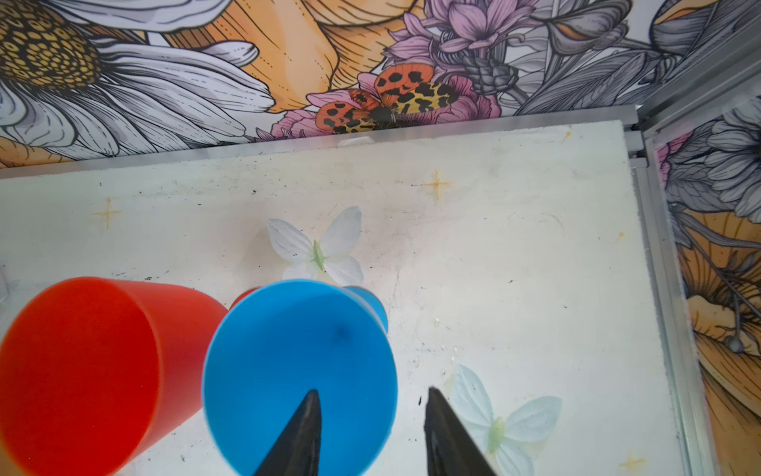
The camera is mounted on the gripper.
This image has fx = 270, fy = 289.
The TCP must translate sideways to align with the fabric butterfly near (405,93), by 1.1 inches right.
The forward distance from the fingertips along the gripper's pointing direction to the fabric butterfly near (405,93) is 9.3 inches.
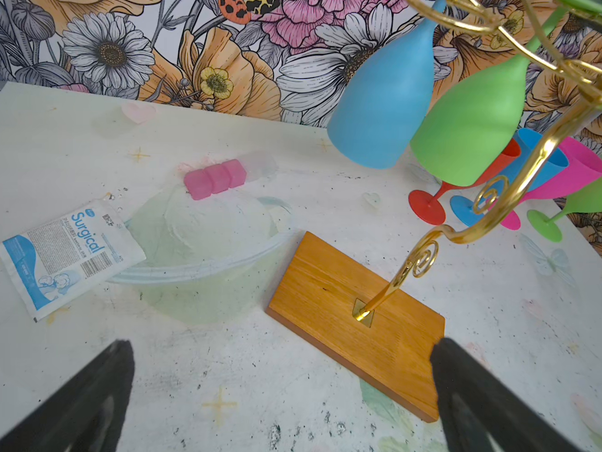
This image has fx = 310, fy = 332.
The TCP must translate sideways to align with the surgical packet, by 9.1 inches left.
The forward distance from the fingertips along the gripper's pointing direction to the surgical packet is 8.2 inches.
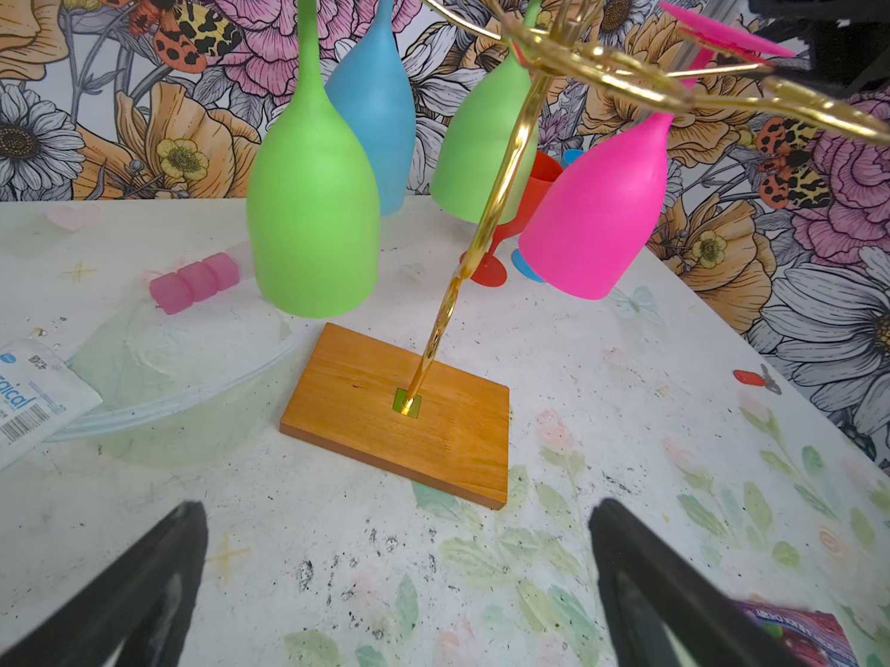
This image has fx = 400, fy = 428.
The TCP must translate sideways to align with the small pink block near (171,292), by 9.7 inches left.
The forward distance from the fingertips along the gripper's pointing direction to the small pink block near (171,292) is 12.6 inches.
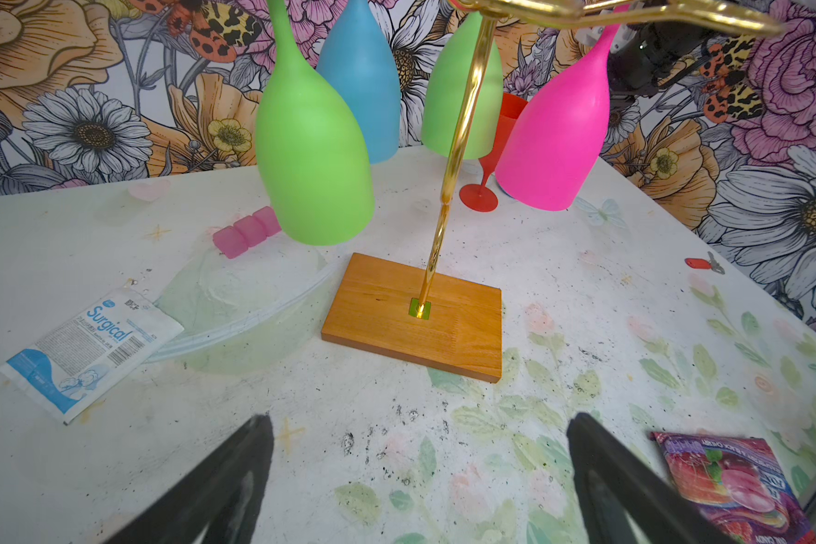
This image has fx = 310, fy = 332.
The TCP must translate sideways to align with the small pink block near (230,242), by 10.3 inches left.
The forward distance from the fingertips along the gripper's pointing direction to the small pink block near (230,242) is 12.8 inches.
